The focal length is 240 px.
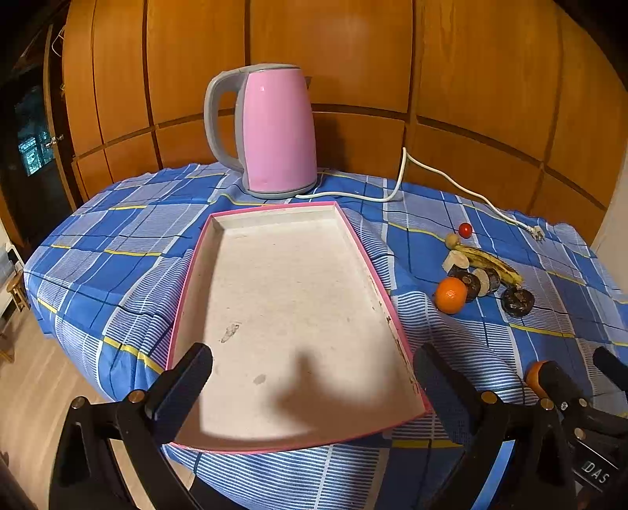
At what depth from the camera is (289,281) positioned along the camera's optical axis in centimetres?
26.4

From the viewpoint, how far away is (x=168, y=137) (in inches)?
22.78

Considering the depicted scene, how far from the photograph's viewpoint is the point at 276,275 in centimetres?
27.0

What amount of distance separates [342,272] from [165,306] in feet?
0.647

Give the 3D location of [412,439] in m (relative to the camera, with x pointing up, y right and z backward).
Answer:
(-0.127, 0.077, -0.140)

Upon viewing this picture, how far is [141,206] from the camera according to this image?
0.442 meters

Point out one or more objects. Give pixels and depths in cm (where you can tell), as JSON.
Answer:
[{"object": "tray", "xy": [196, 255], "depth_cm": 26.1}, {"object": "small stool", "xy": [18, 290]}, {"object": "dark doorway", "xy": [35, 149]}]

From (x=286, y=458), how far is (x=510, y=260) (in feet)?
1.422

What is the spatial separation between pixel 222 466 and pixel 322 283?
20.4cm

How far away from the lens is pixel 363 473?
12.7cm

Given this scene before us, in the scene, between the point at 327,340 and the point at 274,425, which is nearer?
the point at 274,425

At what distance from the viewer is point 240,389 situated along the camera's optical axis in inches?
6.75

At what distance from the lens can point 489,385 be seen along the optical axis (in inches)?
5.87

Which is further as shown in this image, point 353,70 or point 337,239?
point 353,70

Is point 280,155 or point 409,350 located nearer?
point 409,350

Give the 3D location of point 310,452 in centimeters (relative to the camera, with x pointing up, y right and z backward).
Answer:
(-13.1, -0.1, -14.0)

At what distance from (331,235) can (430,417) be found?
251 mm

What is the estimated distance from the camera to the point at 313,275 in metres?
0.269
